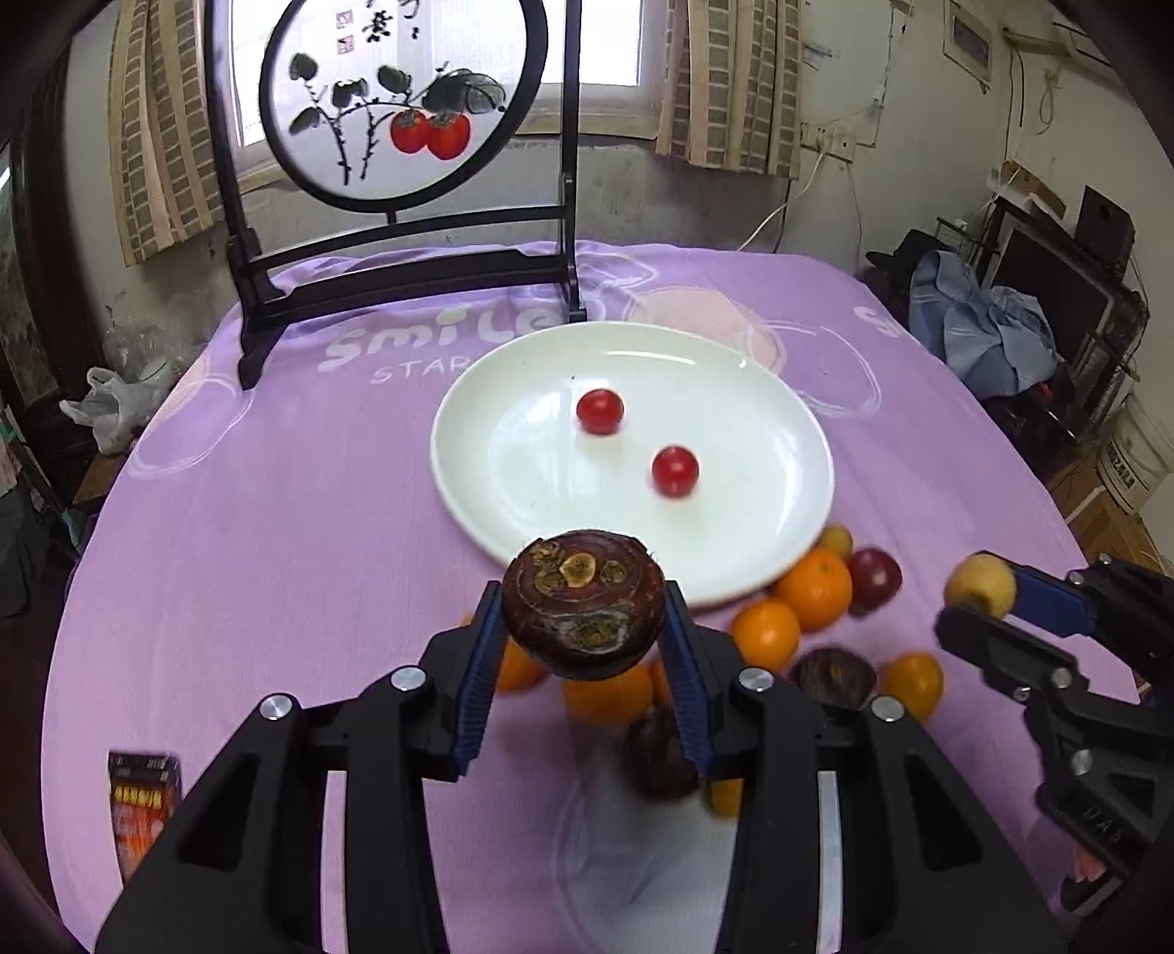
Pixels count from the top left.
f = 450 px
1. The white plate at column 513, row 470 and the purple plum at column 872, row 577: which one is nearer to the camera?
The purple plum
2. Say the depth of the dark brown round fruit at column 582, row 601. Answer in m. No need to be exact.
About 0.10 m
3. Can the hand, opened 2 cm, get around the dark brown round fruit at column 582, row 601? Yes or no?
No
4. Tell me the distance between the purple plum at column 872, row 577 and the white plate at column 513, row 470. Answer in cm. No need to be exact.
About 23 cm
